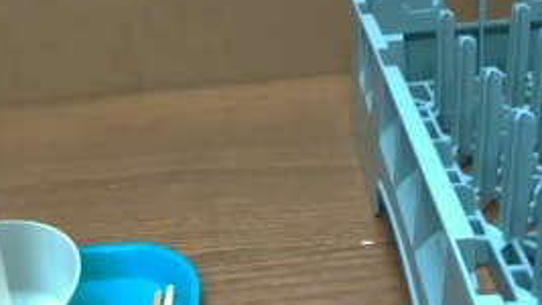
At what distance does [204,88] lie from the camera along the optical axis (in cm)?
61.9

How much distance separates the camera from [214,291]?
37.9 cm

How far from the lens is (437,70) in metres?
0.505

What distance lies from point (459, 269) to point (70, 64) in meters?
0.479

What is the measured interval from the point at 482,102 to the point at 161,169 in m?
0.235

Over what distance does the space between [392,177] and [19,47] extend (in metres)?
0.410

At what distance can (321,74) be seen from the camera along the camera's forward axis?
0.620 metres

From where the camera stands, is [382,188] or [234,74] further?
[234,74]

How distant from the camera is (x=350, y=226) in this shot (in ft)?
1.375

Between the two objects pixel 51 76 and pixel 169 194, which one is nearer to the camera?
pixel 169 194

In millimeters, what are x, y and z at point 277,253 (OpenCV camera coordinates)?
(3, 60, 404)

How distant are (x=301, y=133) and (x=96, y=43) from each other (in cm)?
22.2

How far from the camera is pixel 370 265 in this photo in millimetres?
386

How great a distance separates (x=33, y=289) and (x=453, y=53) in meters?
0.338

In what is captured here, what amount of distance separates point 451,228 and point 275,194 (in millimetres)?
223

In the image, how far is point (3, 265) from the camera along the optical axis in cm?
33.5

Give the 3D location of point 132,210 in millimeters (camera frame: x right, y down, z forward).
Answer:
(-97, 40, 458)

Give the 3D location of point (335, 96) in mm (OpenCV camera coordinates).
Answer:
(56, -49, 577)

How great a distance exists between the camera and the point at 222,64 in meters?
0.616

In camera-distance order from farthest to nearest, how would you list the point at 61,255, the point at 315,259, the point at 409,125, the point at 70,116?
the point at 70,116
the point at 315,259
the point at 61,255
the point at 409,125

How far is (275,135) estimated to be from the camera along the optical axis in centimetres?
53.1

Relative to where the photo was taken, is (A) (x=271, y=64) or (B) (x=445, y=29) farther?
(A) (x=271, y=64)

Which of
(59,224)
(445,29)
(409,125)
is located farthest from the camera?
(445,29)
